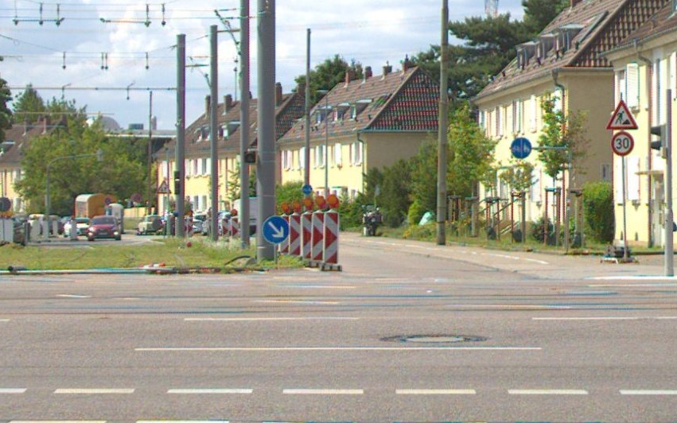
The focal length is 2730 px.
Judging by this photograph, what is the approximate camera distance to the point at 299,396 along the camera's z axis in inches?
662

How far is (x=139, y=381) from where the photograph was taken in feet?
58.3

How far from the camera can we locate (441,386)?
57.1 ft

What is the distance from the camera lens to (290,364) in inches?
743

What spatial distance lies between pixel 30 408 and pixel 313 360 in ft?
10.9

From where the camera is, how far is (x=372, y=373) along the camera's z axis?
18.2 meters

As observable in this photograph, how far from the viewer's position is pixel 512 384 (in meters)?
17.8

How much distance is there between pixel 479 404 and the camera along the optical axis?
16390mm

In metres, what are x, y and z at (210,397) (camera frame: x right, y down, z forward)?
(-0.79, 1.13, 16.80)

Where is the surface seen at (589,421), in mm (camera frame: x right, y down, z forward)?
(1431, 1191, 15518)

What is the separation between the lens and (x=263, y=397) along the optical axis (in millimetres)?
16801

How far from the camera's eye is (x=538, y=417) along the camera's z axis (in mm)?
15684

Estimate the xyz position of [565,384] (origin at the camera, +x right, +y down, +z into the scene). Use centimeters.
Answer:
(147, 111, 1759)
